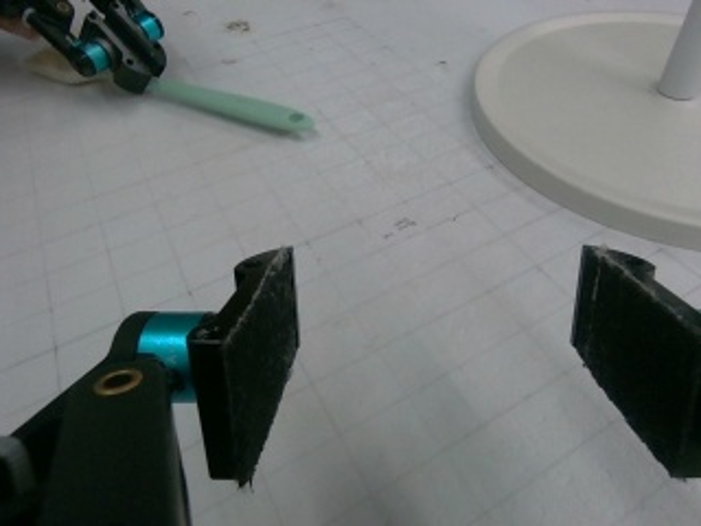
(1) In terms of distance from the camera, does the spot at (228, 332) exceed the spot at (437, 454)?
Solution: no
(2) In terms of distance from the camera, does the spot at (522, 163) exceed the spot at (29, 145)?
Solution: no
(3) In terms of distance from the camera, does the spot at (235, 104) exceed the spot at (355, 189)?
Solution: yes
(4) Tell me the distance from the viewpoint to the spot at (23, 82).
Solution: 31.1 centimetres
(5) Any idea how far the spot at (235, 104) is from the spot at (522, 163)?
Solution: 15.2 centimetres
